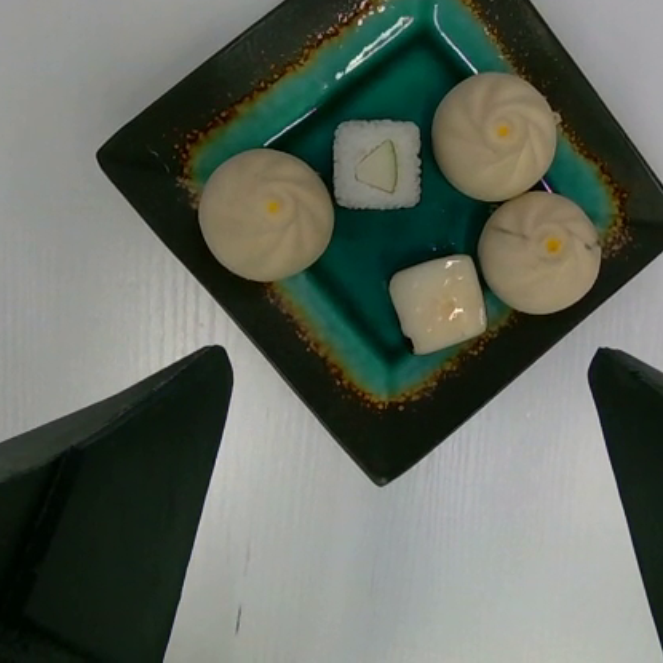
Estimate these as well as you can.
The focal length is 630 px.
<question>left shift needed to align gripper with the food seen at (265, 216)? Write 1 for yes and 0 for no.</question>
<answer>1</answer>
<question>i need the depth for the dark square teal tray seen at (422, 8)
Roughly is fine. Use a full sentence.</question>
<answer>From the lens, the dark square teal tray seen at (422, 8) is about 12 inches away.</answer>
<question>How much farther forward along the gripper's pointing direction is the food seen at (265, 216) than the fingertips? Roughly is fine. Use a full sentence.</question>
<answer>The gripper's remaining advance to be level with the food seen at (265, 216) is 4 inches.</answer>
